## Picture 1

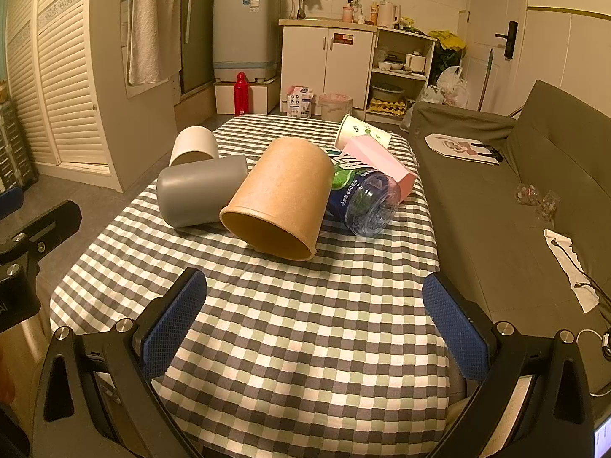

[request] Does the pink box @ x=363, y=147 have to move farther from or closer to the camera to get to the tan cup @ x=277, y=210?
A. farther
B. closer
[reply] B. closer
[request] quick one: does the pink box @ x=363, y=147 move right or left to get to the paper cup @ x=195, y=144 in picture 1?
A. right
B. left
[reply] B. left
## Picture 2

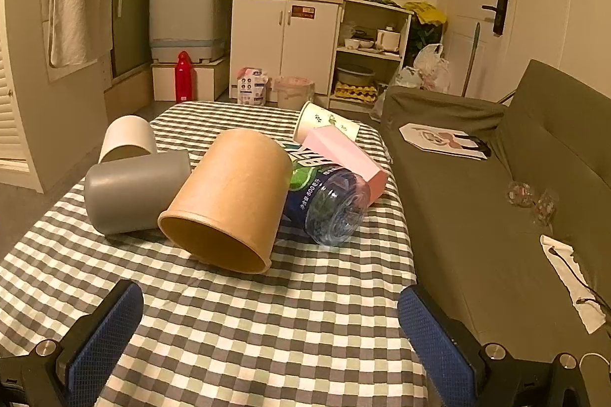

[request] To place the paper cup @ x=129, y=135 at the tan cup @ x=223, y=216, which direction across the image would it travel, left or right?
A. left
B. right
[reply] B. right
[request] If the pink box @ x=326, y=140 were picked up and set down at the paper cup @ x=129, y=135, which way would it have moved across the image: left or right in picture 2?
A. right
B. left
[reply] B. left
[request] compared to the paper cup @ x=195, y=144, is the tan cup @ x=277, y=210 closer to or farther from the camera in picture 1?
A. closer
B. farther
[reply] A. closer
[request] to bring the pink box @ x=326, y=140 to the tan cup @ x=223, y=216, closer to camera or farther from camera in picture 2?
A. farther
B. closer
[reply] B. closer
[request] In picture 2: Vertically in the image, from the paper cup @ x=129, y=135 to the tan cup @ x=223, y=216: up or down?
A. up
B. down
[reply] B. down
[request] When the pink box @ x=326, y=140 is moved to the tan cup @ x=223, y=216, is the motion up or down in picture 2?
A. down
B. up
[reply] A. down
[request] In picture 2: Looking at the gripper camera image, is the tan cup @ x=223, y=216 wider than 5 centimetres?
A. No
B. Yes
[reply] B. Yes
